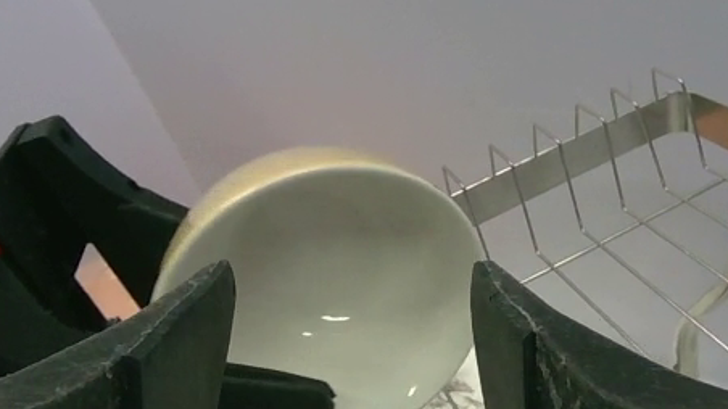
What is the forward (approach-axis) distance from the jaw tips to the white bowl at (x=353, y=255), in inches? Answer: Roughly 1.6 in.
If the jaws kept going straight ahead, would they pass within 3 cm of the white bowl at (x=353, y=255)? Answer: No
